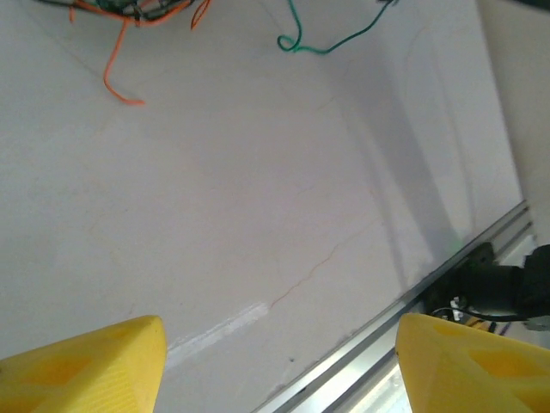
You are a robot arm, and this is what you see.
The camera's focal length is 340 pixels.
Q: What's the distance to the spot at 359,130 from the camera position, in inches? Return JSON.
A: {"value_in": 14.2}
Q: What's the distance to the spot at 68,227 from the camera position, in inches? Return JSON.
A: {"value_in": 7.6}
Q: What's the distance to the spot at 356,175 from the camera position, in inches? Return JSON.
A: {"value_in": 13.8}
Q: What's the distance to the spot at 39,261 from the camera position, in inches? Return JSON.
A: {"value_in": 7.2}
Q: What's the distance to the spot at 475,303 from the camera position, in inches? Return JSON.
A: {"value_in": 16.3}
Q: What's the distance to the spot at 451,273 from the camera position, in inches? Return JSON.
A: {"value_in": 17.1}
